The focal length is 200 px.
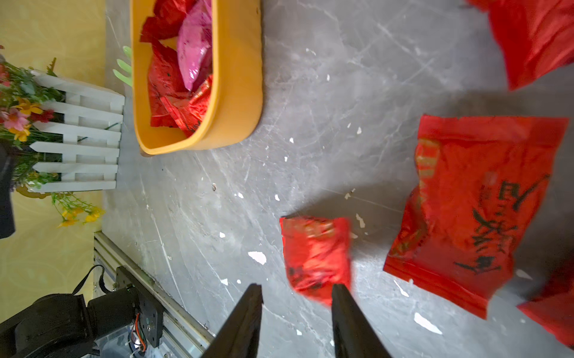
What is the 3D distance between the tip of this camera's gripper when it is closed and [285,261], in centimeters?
7.4

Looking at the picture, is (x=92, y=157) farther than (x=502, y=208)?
Yes

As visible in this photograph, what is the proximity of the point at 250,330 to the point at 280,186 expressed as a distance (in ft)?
0.46

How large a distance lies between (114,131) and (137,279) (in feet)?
0.98

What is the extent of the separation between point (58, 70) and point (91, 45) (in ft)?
0.32

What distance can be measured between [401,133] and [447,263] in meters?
0.08

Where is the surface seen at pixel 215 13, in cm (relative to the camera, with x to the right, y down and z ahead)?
(-5.9, -11.9, 15.5)

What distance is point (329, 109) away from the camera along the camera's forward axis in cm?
17.6

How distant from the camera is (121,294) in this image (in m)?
0.36

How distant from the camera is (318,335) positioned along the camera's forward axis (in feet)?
0.60

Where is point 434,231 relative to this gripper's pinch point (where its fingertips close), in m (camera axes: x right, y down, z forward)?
(0.075, -0.025, 0.012)

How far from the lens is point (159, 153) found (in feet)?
0.69

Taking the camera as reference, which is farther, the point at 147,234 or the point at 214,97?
the point at 147,234

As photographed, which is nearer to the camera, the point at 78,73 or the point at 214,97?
the point at 214,97

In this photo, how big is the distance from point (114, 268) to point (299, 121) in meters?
0.58

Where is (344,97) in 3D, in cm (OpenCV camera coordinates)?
(4.4, -6.5, 16.9)

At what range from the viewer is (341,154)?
0.559 feet

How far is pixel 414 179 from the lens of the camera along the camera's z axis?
141mm

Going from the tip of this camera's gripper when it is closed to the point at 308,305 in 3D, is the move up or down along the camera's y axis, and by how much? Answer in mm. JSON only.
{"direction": "down", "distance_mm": 59}

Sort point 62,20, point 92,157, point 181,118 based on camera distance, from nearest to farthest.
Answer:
point 181,118
point 92,157
point 62,20

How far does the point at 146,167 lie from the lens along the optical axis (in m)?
0.39

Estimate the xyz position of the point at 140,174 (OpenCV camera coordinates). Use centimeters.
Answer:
(-30.4, -1.0, 40.3)

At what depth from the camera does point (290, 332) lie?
0.663ft

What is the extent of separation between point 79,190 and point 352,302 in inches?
22.75

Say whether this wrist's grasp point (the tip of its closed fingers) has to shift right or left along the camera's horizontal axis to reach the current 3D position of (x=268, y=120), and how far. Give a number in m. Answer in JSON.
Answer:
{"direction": "left", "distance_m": 0.025}

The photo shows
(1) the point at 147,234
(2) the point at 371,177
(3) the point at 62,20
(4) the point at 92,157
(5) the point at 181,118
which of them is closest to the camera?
(2) the point at 371,177

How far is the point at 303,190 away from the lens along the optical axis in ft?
0.63
